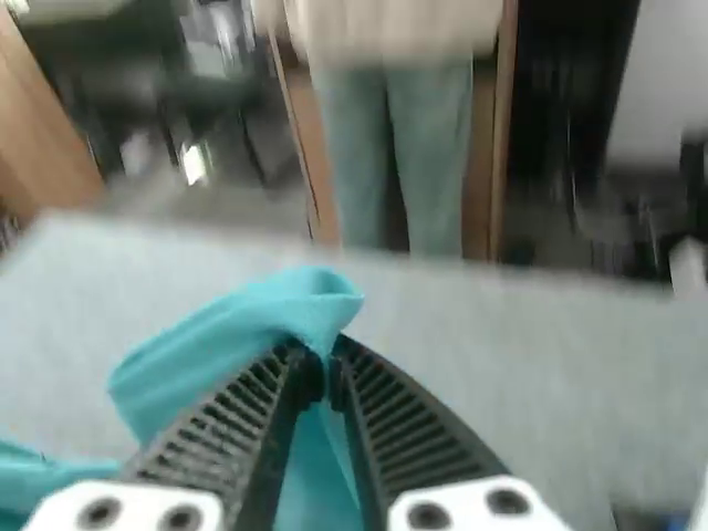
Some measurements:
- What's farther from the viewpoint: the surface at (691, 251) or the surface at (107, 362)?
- The surface at (691, 251)
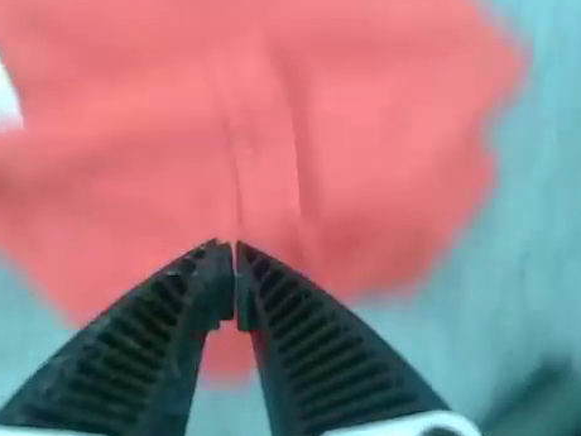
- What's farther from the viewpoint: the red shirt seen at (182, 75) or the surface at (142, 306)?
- The red shirt seen at (182, 75)
